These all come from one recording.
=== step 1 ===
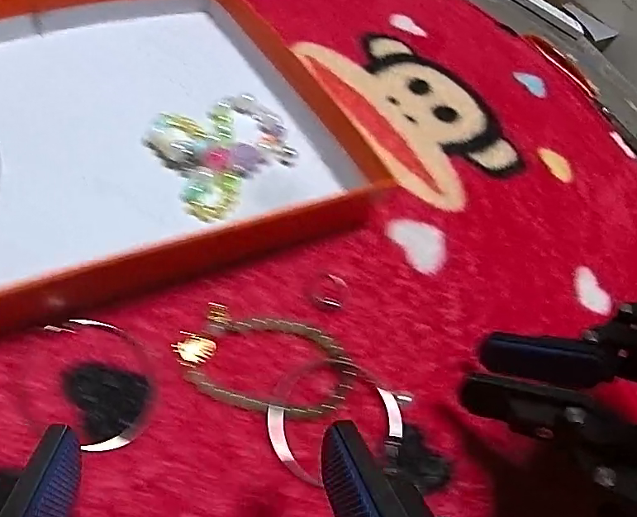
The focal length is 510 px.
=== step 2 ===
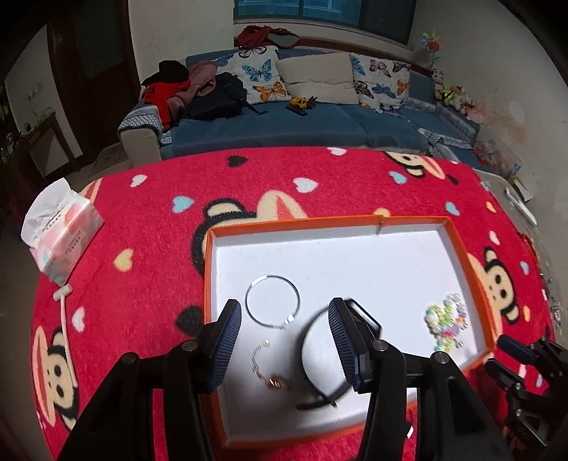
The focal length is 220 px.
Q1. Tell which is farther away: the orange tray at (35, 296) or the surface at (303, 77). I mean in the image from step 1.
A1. the surface at (303, 77)

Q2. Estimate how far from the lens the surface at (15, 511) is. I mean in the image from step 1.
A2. 6.9 centimetres

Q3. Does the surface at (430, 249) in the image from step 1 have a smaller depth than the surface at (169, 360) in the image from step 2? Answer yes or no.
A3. no

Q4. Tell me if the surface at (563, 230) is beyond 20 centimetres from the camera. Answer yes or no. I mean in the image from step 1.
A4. yes

